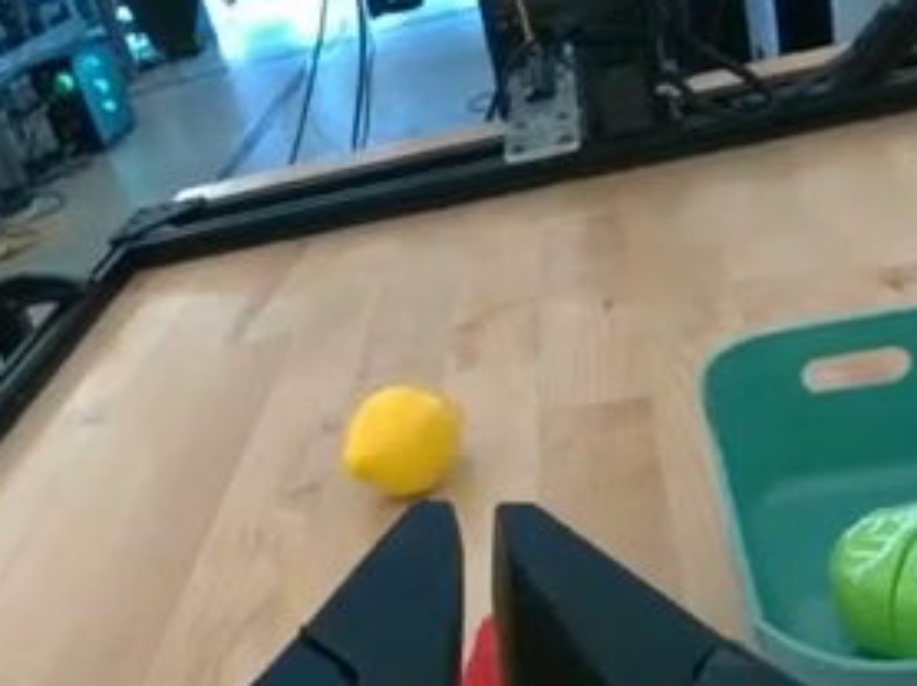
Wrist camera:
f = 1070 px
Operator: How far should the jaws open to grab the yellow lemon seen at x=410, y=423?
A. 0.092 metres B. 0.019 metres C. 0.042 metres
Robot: C
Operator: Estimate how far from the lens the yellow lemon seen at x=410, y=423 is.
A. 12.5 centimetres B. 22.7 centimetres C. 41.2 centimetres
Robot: C
